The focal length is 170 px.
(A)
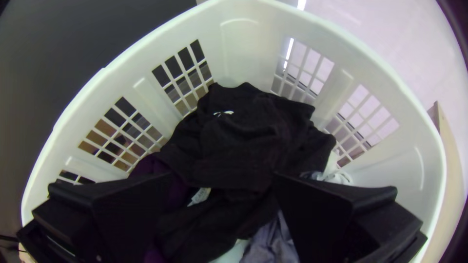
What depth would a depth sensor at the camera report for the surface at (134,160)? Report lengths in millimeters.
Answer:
~259 mm
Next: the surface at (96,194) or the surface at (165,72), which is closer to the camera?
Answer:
the surface at (96,194)
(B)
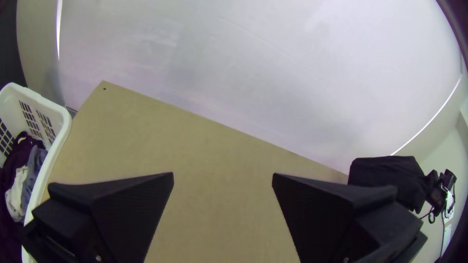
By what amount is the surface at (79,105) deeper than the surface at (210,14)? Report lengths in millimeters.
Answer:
~243 mm
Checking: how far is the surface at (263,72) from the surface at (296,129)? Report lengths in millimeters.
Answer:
~285 mm
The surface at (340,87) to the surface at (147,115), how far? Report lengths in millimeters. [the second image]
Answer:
~571 mm
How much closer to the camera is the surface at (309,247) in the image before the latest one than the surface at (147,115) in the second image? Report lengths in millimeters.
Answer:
288 mm
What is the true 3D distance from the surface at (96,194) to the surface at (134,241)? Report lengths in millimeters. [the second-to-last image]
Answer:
~32 mm
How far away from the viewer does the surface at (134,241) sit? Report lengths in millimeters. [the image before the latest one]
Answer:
~59 mm
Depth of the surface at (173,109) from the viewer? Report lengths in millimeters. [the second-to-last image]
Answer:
~262 mm
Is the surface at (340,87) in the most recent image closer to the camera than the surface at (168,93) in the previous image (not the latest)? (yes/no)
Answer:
no
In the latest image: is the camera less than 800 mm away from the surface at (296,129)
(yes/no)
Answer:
yes
